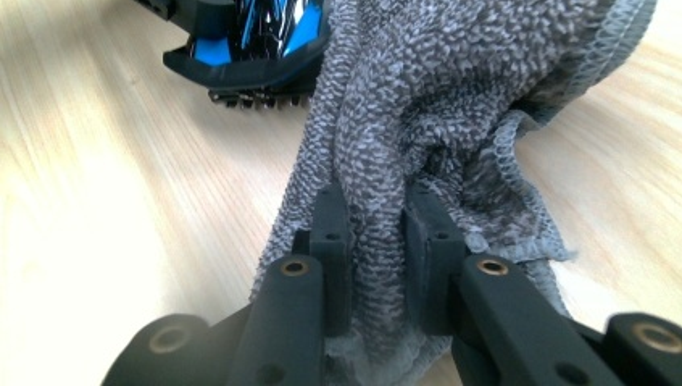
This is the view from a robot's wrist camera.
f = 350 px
Query: I want to know how far the soft cloth at 450,102 is from the camera. No need to be exact. Reply in plain English.
Result: It's about 3 in away.
Query: Roughly how far is the surface at 33,207 from the soft cloth at 450,102 in the actual scene? No need to be exact. Reply in plain English.
Result: Around 8 in, point to point.
Query: The surface at 408,268 — depth? No need to be exact. Reply in plain English.
Result: 3 in, roughly.
Query: Estimate the camera's range to the surface at 89,21. No need to be exact. Reply in plain English.
Result: It's about 9 in away.
Query: Which is the far one, the surface at 33,207 or the surface at 168,307? Reply in plain English.
Result: Probably the surface at 33,207.
